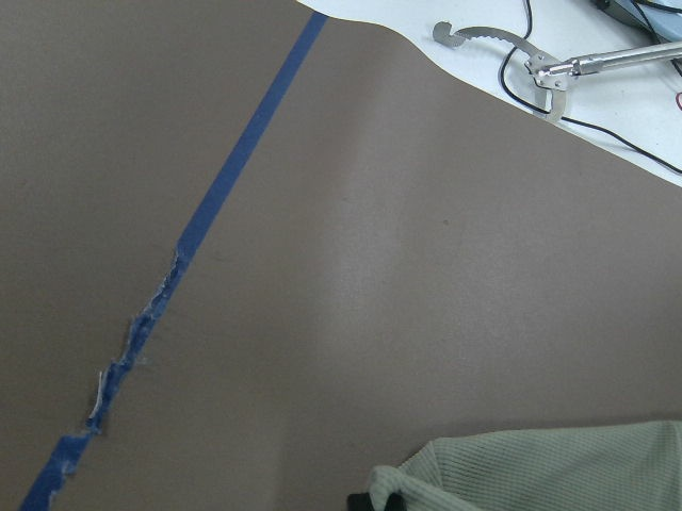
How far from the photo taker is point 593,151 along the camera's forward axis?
345mm

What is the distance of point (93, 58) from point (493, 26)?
441 millimetres

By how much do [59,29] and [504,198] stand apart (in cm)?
27.2

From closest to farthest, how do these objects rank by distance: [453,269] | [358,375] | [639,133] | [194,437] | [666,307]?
[194,437] → [358,375] → [453,269] → [666,307] → [639,133]

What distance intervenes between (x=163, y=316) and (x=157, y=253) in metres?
0.031

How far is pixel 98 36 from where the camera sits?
27.4cm

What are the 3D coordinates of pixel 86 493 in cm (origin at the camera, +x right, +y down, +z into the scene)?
(-9.6, 8.9, 18.6)

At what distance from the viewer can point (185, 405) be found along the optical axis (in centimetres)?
20.8

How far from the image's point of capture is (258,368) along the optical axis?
22.2cm

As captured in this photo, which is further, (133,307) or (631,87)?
(631,87)

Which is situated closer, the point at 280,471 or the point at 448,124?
the point at 280,471

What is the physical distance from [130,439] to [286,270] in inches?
3.92

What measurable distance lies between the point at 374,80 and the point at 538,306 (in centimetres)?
17.1

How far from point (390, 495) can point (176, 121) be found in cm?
20.9

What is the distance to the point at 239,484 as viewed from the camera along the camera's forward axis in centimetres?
20.1

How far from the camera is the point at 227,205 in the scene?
25.2 centimetres

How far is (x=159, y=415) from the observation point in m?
0.203

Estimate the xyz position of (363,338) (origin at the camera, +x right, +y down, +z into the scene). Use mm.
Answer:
(11, 39, 242)

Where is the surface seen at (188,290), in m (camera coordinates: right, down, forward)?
(-0.071, 0.015, 0.229)

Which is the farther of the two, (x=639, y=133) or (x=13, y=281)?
(x=639, y=133)

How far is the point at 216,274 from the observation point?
0.774ft

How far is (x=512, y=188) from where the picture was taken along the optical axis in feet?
1.015

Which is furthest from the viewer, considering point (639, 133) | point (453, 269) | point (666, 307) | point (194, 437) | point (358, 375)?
point (639, 133)
